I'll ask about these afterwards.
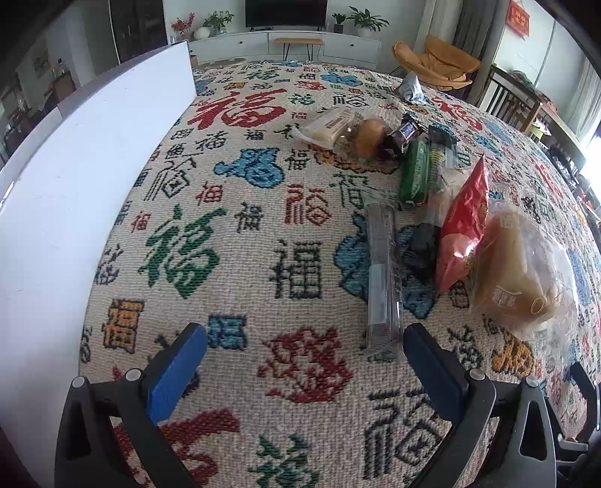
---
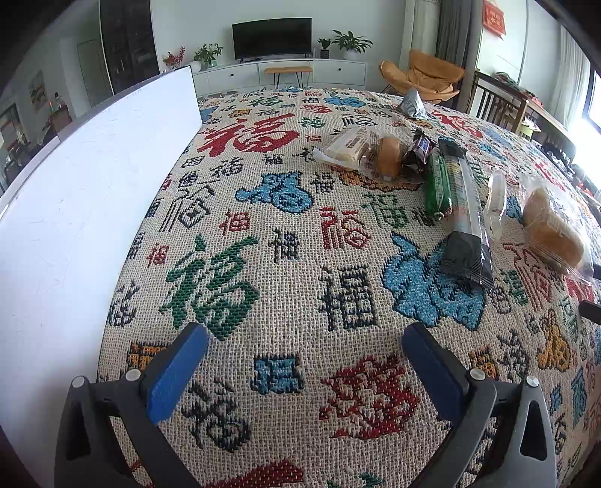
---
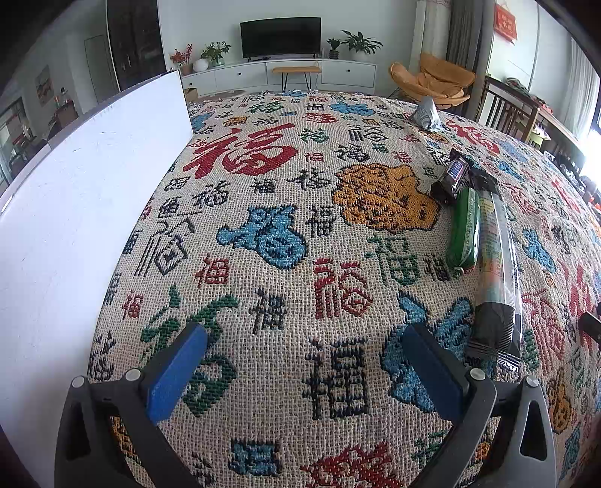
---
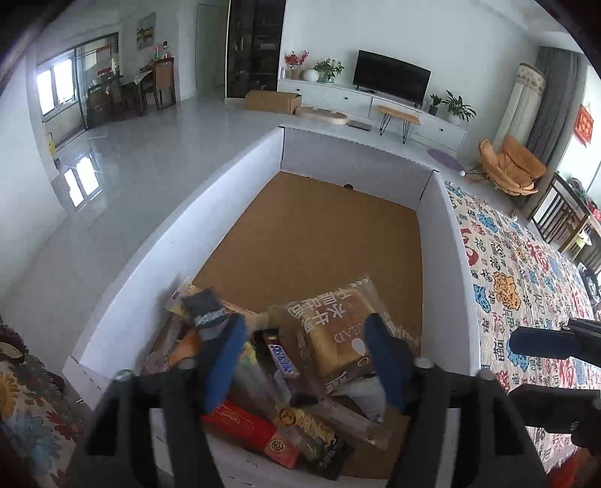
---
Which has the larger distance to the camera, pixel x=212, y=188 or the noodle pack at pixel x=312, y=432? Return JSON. {"result": "pixel x=212, y=188"}
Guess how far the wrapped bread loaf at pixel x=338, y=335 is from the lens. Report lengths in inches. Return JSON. {"result_in": 7.5}
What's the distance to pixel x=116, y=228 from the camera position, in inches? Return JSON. {"result_in": 41.8}
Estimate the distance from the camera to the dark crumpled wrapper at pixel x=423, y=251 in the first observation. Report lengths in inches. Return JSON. {"result_in": 5.5}
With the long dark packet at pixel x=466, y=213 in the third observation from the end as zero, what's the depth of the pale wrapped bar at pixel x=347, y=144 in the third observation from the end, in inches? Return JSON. {"result_in": 1.8}
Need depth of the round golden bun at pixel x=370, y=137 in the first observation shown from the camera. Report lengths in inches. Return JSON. {"result_in": 7.2}
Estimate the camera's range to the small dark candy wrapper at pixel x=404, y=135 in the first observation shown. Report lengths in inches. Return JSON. {"result_in": 7.1}
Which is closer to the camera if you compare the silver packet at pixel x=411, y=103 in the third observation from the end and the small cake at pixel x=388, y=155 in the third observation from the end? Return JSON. {"result": "small cake"}
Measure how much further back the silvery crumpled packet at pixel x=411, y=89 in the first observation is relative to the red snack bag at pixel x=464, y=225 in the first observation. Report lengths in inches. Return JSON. {"result_in": 5.8}
